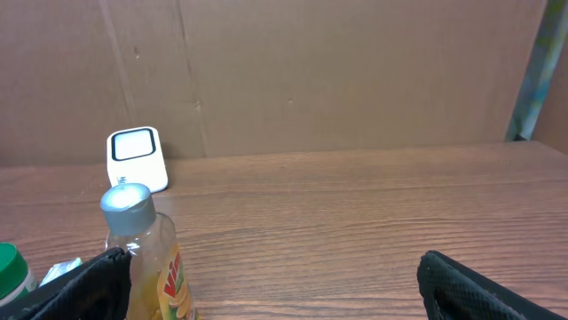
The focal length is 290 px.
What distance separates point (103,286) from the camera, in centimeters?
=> 8.1
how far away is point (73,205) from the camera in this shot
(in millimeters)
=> 490
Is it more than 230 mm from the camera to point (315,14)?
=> yes
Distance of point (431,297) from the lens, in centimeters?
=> 8.6
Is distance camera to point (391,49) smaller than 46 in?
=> yes
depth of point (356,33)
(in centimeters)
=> 54.0
